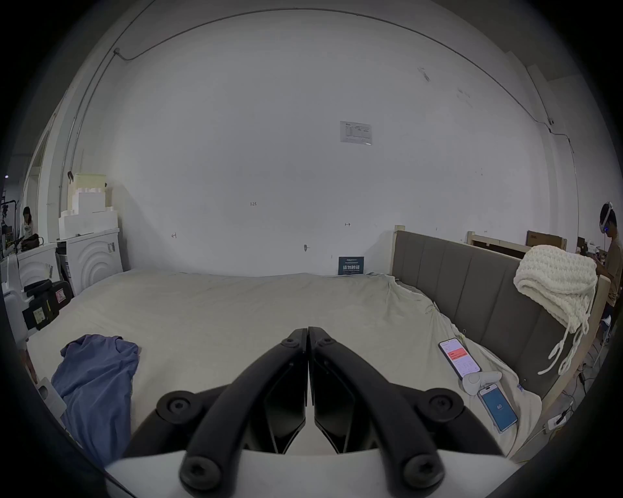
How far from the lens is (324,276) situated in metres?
1.16

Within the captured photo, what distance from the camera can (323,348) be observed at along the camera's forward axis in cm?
8.0

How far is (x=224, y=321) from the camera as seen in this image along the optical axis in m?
0.61

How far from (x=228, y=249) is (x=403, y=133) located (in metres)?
1.51

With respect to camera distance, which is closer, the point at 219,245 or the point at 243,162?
the point at 243,162

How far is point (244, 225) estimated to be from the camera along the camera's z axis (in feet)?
3.78

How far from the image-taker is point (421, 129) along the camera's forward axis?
1071mm

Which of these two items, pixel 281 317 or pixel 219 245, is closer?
pixel 281 317

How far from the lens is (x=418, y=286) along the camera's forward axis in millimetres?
819

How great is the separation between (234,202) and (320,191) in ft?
1.88

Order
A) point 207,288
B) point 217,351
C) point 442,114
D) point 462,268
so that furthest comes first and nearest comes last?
point 442,114 > point 207,288 > point 462,268 > point 217,351

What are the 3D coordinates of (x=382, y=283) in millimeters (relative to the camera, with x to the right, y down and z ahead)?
(398, 191, 987)

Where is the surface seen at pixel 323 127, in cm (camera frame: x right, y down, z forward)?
(8.1, -81.3, 105.9)

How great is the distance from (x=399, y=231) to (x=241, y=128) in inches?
49.52

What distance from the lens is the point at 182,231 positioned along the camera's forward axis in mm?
1126

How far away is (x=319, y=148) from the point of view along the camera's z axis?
3.565ft

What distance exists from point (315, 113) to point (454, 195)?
1.26 meters

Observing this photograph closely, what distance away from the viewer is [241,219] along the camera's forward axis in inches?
45.05

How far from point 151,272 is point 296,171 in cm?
128.1

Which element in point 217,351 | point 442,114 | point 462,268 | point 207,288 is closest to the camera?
point 217,351

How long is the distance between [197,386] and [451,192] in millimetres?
1845

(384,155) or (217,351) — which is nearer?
(217,351)

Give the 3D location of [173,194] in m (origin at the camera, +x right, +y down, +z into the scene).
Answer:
(-1.016, -0.409, 1.070)
